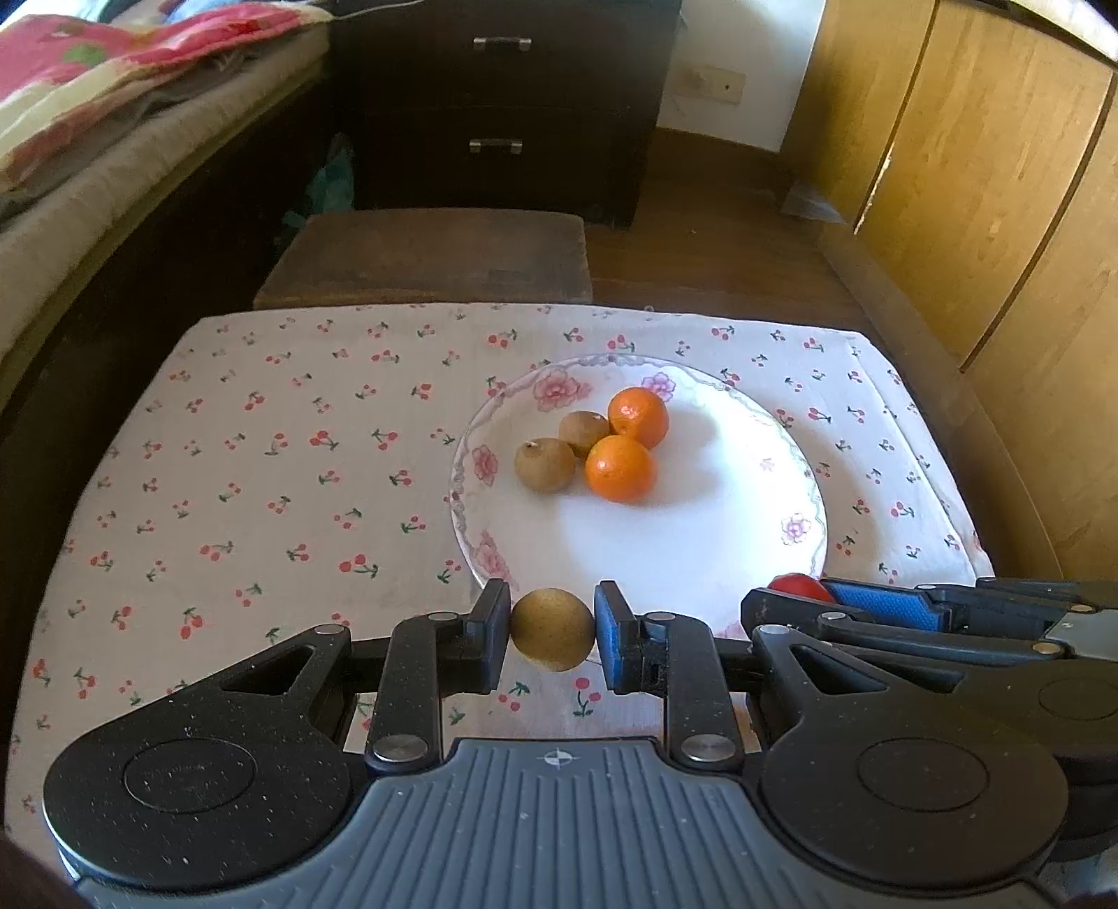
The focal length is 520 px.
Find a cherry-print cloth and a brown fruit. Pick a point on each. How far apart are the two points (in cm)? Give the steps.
Cherry-print cloth: pixel (270, 494), depth ≈ 25.6 cm
Brown fruit: pixel (584, 427), depth ≈ 26.8 cm
Difference across the image ≈ 17.5 cm
Depth difference = 26.8 − 25.6 = 1.2 cm
Total distance = √(difference across the image² + depth difference²) = √(17.5² + 1.2²) = 17.5 cm
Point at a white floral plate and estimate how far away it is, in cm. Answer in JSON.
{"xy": [731, 516], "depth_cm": 26.8}
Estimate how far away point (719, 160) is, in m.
1.136
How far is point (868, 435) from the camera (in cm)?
32.4
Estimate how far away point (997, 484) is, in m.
0.574
